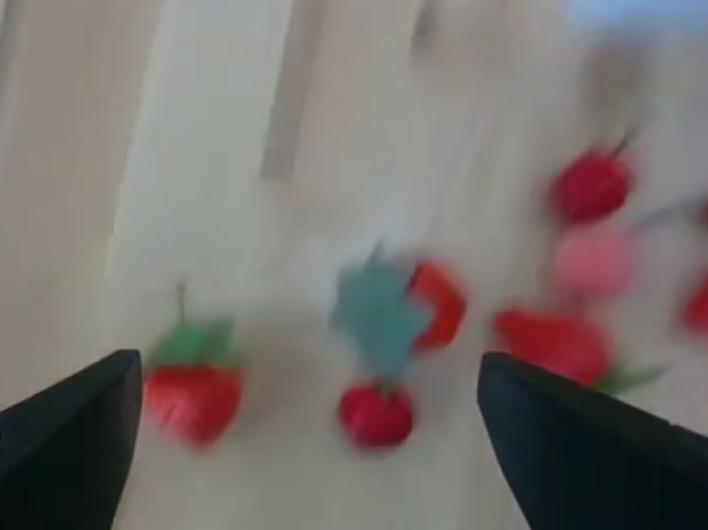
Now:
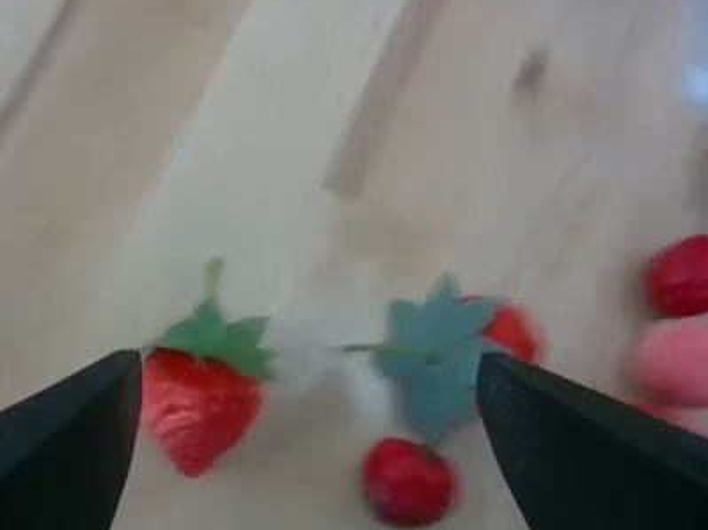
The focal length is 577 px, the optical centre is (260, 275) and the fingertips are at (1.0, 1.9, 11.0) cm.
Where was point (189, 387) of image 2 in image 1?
[182, 391]
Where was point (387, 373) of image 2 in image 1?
[346, 324]
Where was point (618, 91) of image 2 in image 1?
[506, 21]
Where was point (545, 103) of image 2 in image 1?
[442, 50]
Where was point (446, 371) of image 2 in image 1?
[391, 319]
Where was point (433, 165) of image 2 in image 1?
[351, 135]
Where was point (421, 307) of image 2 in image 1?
[362, 273]
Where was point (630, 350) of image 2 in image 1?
[547, 260]
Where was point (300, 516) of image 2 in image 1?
[296, 459]
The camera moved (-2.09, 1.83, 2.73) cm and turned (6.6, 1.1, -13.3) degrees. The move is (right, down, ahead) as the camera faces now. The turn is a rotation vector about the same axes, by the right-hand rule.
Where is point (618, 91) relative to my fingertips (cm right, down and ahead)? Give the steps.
In image 1: (506, 21)
Lens distortion: small
With the camera's turn undone = (506, 21) rotated by (-6.6, -1.1, 13.3) degrees = (526, 156)
Disparity in x = 526 - 618 = -92 px
Pixels from centre = 526 - 260 = 266 px
Depth = (focal length * move right - pixels from centre * move ahead) / disparity = (577 * (-2.09) - 266 * 2.73) / (-92) = (-1205.93 - 726.18) / (-92) = -1932.11 / (-92) = 21.0 cm
Right of the camera ~ 13.2 cm
Down from the camera ~ -6.8 cm
Offset = (right, down, depth) - fingertips = (13.2, -6.8, 21.0) - (1.0, 1.9, 11.0) = (12.2, -8.7, 10.0) cm
Is that point where the fingertips would close? no
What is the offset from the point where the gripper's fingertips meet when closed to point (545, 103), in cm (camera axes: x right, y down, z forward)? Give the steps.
In image 1: (442, 50)
Lens distortion: small
With the camera's turn undone = (442, 50) rotated by (-6.6, -1.1, 13.3) degrees = (462, 168)
Disparity in x = 462 - 545 = -83 px
Pixels from centre = 462 - 260 = 202 px
Depth = (focal length * move right - pixels from centre * move ahead) / disparity = (577 * (-2.09) - 202 * 2.73) / (-83) = (-1205.93 - 551.46) / (-83) = -1757.39 / (-83) = 21.2 cm
Right of the camera ~ 10.6 cm
Down from the camera ~ -6.4 cm
Offset = (right, down, depth) - fingertips = (10.6, -6.4, 21.2) - (1.0, 1.9, 11.0) = (9.6, -8.3, 10.2) cm
Is that point where the fingertips would close? no
